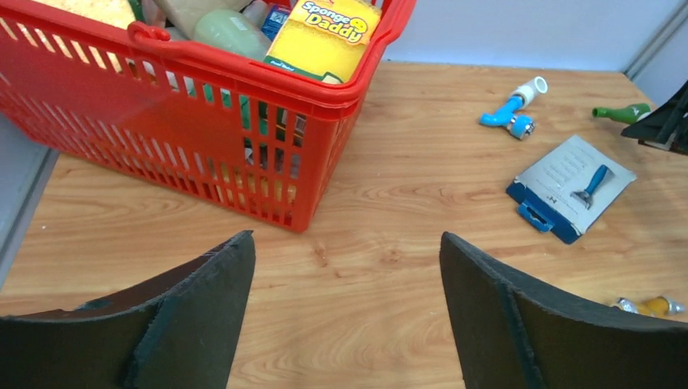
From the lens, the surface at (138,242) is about 396 millimetres away.
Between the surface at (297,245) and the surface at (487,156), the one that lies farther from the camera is the surface at (487,156).
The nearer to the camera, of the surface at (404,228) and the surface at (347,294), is the surface at (347,294).
